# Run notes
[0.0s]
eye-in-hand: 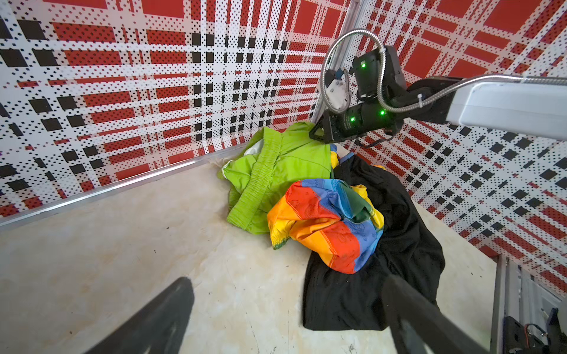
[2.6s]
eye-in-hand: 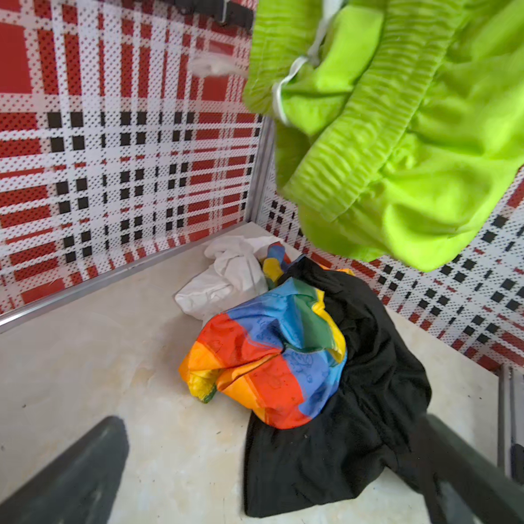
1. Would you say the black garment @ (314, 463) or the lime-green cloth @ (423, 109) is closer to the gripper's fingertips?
lime-green cloth
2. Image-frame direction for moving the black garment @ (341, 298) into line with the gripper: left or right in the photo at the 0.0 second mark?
left
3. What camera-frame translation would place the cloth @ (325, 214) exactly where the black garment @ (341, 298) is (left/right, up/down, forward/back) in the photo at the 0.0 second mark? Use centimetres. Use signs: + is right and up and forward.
(+3.1, -15.1, +0.2)
